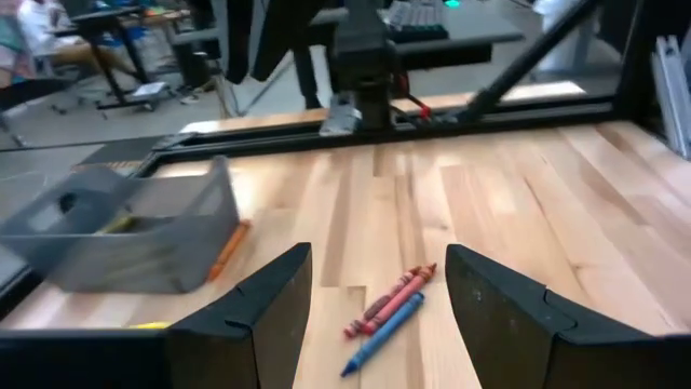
<question>Looking through the wrist camera, do I go up or down to face the blue crayon at (x=385, y=332) head-on? Reply in plain English.</question>
<answer>To point right at the blue crayon at (x=385, y=332), the image-frame shift for the gripper is down.</answer>
<question>Need to know: does aligning with the blue crayon at (x=385, y=332) require a leftward move of the jaws? Answer yes or no.</question>
<answer>no</answer>
<question>How far away from the viewer does the blue crayon at (x=385, y=332) sit? Reply in plain English.</question>
<answer>The z-distance from the camera to the blue crayon at (x=385, y=332) is 26.5 cm.</answer>
